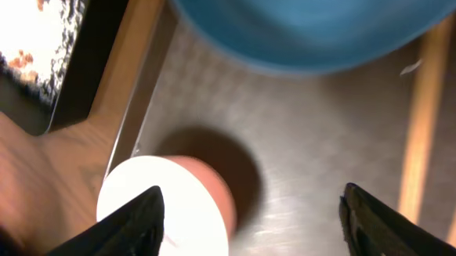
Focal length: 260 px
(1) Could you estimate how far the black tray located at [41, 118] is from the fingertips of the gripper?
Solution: About 0.280 m
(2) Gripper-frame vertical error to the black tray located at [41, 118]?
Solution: Down by 0.044 m
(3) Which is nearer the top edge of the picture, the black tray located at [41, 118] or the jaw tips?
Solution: The black tray located at [41, 118]
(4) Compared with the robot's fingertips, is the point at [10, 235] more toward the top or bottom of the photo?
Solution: Bottom
